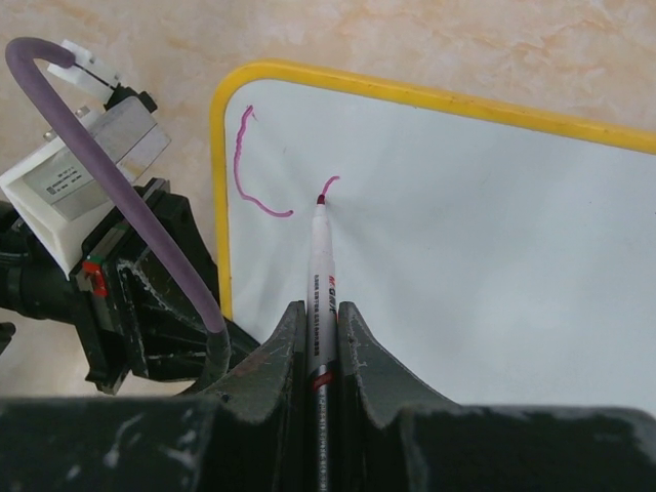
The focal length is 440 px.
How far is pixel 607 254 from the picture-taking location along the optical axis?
7.02 inches

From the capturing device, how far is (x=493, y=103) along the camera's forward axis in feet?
0.503

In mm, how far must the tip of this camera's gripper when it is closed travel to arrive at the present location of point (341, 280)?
69

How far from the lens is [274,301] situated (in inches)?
9.32

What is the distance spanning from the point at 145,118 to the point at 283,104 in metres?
0.061

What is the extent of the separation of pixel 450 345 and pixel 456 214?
0.083 metres

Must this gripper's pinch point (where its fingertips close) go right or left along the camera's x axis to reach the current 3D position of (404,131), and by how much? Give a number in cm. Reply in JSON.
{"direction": "right", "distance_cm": 2.9}

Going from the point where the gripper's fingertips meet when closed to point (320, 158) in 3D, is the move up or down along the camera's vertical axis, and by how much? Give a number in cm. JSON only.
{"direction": "up", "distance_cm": 5.7}

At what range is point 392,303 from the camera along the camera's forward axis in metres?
0.220

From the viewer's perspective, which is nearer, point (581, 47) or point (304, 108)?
point (304, 108)

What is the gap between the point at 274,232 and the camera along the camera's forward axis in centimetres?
20.7

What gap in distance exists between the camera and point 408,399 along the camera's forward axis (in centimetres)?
7.0

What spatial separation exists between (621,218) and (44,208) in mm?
223

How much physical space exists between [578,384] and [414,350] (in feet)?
0.294

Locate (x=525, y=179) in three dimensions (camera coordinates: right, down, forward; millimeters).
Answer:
(75, -25, 165)

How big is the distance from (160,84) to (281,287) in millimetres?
248

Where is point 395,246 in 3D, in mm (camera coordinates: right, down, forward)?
(30, 0, 198)

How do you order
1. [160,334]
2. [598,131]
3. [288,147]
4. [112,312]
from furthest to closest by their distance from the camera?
[160,334], [112,312], [288,147], [598,131]

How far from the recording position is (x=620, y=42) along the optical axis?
1.235 ft

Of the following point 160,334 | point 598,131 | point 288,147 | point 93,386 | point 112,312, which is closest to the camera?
point 598,131

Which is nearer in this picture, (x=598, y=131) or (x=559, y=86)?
(x=598, y=131)

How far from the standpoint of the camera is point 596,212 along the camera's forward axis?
168mm

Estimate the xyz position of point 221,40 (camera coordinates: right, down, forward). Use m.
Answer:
(-0.091, -0.176, 0.382)

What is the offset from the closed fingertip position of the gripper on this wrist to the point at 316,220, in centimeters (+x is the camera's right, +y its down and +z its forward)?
(-0.4, -3.1, 2.7)

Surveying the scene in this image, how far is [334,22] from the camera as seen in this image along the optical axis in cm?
38.2

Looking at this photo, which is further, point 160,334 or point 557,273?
point 160,334

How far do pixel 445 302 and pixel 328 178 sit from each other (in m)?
0.084
